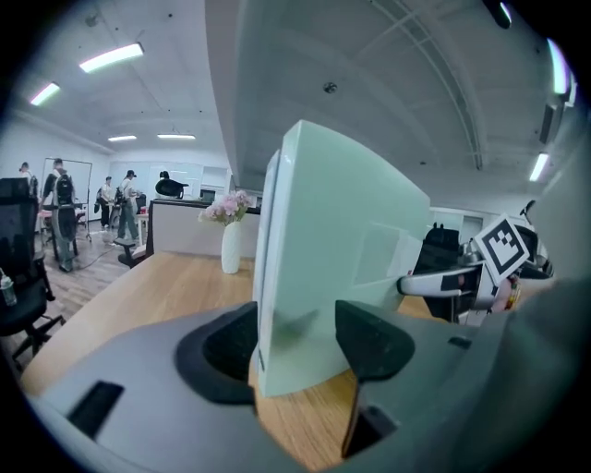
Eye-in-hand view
[INFO] deeper of point <190, 257> and the green folder near <341, 230>: point <190, 257>
[INFO] deeper of point <386, 128> and point <199, 292>: point <386, 128>
[INFO] deeper of point <342, 117> and point <183, 172>: point <183, 172>
